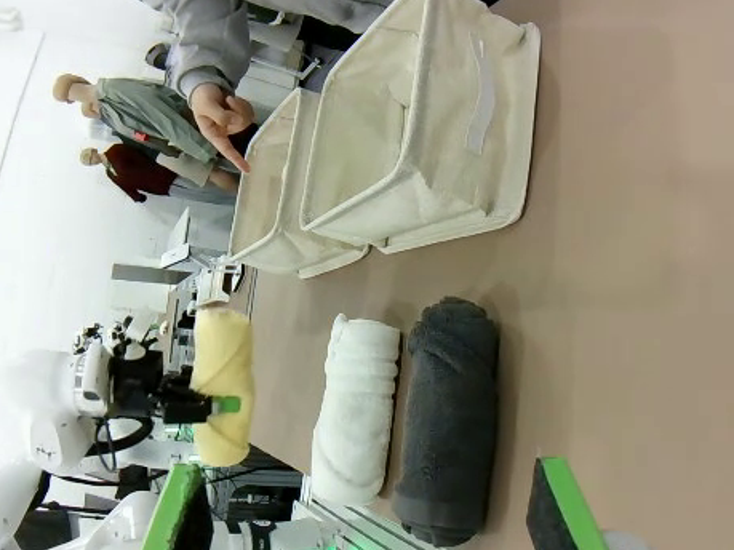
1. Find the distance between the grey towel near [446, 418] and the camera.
45.8 cm.
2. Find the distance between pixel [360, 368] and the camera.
62.7 cm.
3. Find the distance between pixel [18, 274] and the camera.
446.5 cm.
